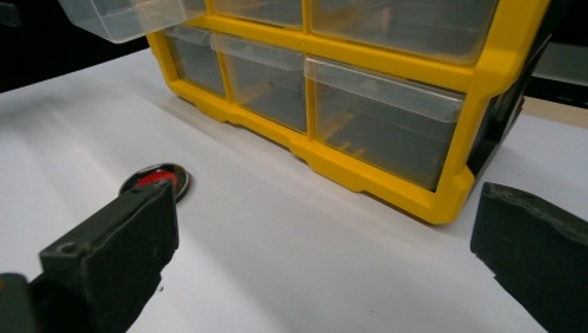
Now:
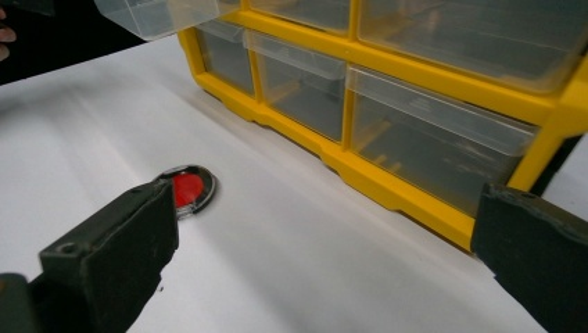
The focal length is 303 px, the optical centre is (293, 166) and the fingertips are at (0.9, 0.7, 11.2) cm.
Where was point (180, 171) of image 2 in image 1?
[154, 170]
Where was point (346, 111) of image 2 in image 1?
[308, 101]
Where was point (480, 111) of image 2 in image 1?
[419, 86]
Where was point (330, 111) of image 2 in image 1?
[298, 107]
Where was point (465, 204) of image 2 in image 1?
[420, 177]
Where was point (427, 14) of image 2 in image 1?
[378, 11]
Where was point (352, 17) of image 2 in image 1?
[304, 11]
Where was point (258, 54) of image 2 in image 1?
[226, 55]
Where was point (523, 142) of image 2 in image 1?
[456, 109]
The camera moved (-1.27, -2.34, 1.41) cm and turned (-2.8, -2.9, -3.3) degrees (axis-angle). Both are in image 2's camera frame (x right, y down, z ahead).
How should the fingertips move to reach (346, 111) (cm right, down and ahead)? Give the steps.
Match in image 1: (308, 101)
Lens distortion: small
Corrected for the turn = (308, 101) rotated by (2.8, 2.9, 3.3) degrees = (328, 86)
Shift in y = 86 - 111 = -25 px
Pixels from centre = 86 - 166 = -80 px
Depth = (focal length · move down - pixels from centre · move ahead) / shift = (303 · (-2.34) - (-80) · 1.41) / (-25) = (-709.02 - (-112.8)) / (-25) = -596.22 / (-25) = 23.8 cm
Right of the camera = (x - centre x) · depth / focal length = (346 - 293) · 23.8 / 303 = 4.2 cm
Down from the camera = (y - centre y) · depth / focal length = (111 - 166) · 23.8 / 303 = -4.3 cm
Offset = (right, down, depth) - fingertips = (4.2, -4.3, 23.8) - (0.9, 0.7, 11.2) = (3.3, -5.0, 12.6) cm
Would closing now pinch that exact spot? no
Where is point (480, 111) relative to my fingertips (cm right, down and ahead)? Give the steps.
Match in image 1: (419, 86)
Lens distortion: small
Corrected for the turn = (419, 86) rotated by (2.8, 2.9, 3.3) degrees = (444, 76)
Shift in x = 444 - 480 = -36 px
Pixels from centre = 444 - 293 = 151 px
Depth = (focal length · move right - pixels from centre · move ahead) / shift = (303 · (-1.27) - 151 · 1.41) / (-36) = (-384.81 - 212.91) / (-36) = -597.72 / (-36) = 16.6 cm
Right of the camera ≈ 10.4 cm
Down from the camera ≈ -3.0 cm
Offset = (right, down, depth) - fingertips = (10.4, -3.0, 16.6) - (0.9, 0.7, 11.2) = (9.5, -3.7, 5.4) cm
Would closing now pinch that exact spot? no
